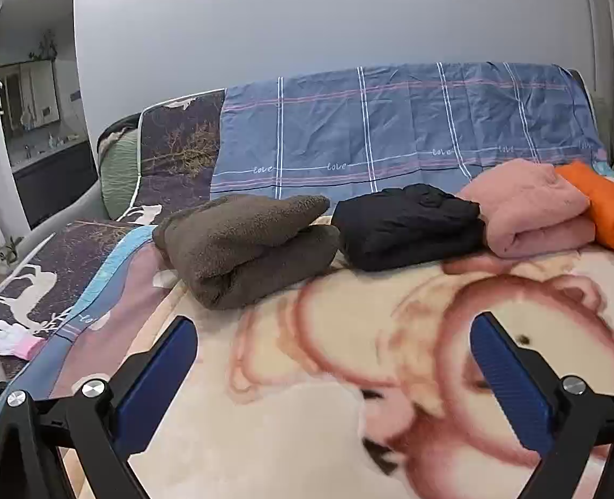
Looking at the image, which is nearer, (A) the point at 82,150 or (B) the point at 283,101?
(B) the point at 283,101

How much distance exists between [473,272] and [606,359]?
26.0cm

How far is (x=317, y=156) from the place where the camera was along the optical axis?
114.9cm

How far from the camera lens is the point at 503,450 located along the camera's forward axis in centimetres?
23.2

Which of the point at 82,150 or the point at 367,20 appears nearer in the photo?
the point at 367,20

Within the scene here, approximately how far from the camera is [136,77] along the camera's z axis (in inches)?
53.73

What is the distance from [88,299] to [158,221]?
55.9 cm

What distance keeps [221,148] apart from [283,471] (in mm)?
1148

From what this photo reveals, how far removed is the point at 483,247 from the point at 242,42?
1.289 meters

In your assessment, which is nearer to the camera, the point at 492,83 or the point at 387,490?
the point at 387,490

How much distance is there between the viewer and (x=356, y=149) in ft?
3.722

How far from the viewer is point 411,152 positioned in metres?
1.100

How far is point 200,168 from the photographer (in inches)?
48.91

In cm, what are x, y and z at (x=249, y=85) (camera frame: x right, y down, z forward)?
(-24.5, -65.8, 122.5)

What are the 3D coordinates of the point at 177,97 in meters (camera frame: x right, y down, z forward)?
(-0.624, -0.697, 1.371)

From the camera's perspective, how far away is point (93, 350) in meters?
0.492

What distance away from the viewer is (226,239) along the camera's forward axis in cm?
52.2
